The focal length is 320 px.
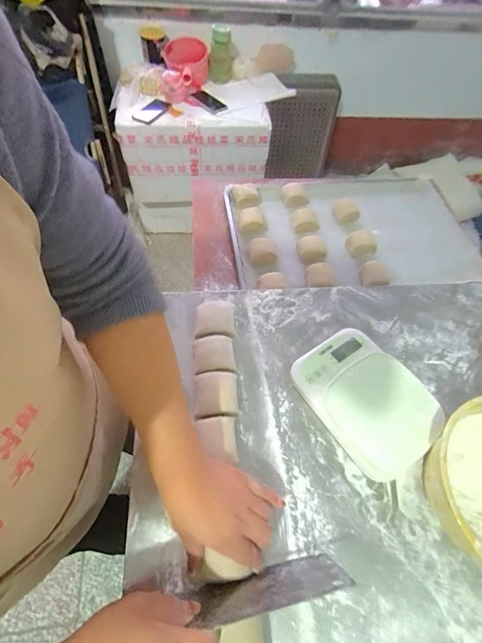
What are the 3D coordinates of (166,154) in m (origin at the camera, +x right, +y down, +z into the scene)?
(-0.292, -0.652, 1.234)

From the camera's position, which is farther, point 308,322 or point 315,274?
point 315,274

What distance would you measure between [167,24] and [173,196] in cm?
75.4

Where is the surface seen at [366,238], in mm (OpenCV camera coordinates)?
(309, -203, 779)

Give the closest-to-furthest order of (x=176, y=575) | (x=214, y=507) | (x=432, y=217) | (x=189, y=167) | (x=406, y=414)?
(x=214, y=507), (x=176, y=575), (x=406, y=414), (x=432, y=217), (x=189, y=167)

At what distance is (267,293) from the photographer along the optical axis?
22.12 inches

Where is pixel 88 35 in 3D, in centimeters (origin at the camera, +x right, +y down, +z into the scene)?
(-57.5, -107.9, 119.5)

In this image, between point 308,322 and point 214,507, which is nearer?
point 214,507

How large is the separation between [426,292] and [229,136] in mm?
1024

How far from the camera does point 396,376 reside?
461mm

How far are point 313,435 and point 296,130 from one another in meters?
1.640

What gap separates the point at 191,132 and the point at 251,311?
96.3cm

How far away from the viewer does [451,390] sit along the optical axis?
19.82 inches

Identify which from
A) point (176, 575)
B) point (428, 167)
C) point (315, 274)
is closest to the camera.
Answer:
point (176, 575)

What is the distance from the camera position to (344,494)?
16.28 inches

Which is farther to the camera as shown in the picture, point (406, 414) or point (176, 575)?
point (406, 414)

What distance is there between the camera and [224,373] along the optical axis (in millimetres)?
448

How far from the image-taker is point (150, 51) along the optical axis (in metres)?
1.301

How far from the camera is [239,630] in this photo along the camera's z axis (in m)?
0.314

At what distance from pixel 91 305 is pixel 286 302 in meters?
0.357

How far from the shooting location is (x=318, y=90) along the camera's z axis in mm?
1573

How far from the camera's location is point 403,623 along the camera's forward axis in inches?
13.90

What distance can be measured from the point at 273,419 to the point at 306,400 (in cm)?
5.7
